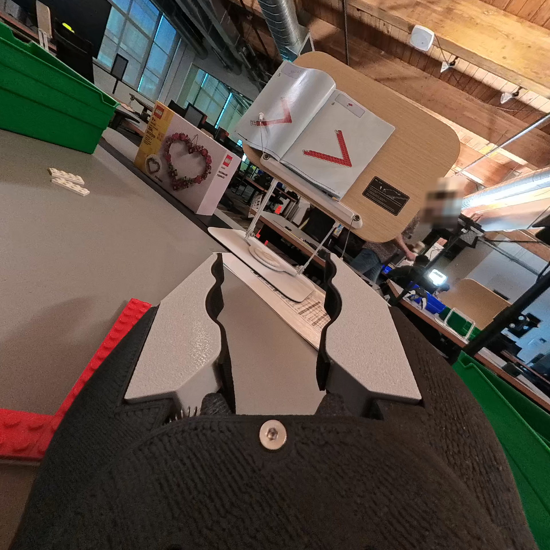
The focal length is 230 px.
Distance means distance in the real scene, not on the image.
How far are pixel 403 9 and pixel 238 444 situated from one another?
13.442 ft

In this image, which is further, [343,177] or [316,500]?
[343,177]

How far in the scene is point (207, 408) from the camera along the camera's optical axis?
0.06 meters

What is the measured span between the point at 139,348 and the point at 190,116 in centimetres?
415.3

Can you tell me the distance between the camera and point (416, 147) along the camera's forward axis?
395 millimetres

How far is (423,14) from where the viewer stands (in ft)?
8.12

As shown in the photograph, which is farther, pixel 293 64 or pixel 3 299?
pixel 293 64

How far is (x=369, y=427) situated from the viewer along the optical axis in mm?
51

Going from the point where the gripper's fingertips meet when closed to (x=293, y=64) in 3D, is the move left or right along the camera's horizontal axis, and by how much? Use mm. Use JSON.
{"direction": "right", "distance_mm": 35}

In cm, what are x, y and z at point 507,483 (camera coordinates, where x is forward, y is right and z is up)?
(4.7, 4.7, -4.2)

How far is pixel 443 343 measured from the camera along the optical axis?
1.51 meters

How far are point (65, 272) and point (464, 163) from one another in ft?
20.19

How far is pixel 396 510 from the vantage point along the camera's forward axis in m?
0.04

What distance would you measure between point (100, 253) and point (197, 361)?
21.0 cm

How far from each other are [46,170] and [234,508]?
1.337 ft

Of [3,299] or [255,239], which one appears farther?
[255,239]

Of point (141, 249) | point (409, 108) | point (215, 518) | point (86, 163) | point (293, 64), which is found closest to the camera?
point (215, 518)

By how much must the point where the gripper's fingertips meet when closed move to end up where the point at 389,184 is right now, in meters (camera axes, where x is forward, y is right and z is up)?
(0.244, 0.197, 0.143)

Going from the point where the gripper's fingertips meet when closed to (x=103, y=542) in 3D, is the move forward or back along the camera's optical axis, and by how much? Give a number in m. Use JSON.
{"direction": "back", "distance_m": 0.116}

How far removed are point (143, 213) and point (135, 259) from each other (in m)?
0.13

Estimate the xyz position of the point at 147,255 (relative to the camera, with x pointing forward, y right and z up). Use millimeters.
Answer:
(259, -144, 22)

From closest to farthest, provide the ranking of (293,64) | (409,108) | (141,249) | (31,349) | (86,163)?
(31,349) → (141,249) → (86,163) → (409,108) → (293,64)

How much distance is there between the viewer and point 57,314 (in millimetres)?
150

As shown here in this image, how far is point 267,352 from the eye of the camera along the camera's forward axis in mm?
241

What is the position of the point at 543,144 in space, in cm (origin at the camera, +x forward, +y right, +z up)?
(319.6, 372.4, 180.3)

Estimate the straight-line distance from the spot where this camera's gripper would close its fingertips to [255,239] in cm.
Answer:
41.4

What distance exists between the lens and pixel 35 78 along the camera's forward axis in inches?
11.62
